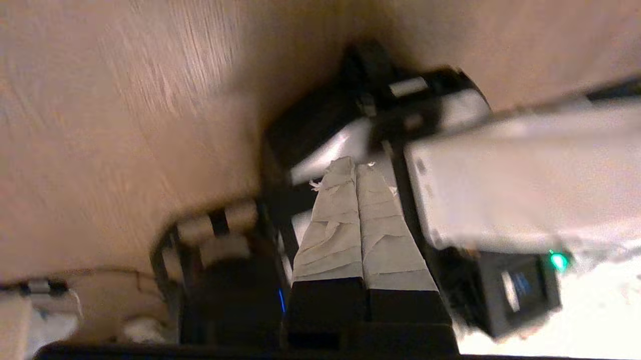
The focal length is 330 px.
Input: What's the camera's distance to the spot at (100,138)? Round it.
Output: 62 cm
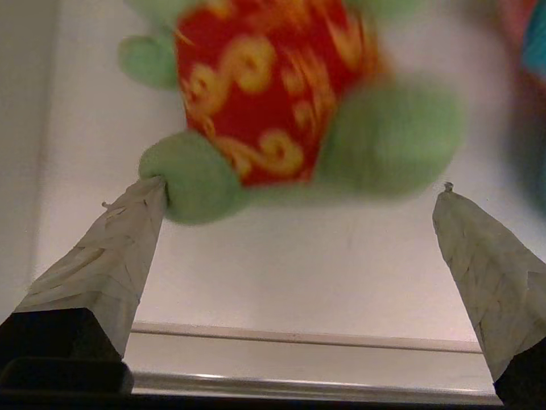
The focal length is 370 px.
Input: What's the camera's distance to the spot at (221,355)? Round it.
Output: 22 cm
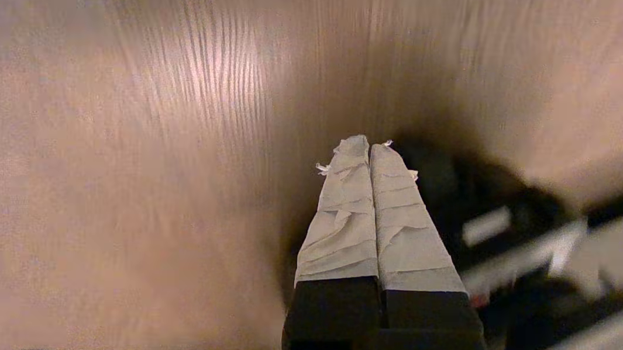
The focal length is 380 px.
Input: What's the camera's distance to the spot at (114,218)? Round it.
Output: 51 cm
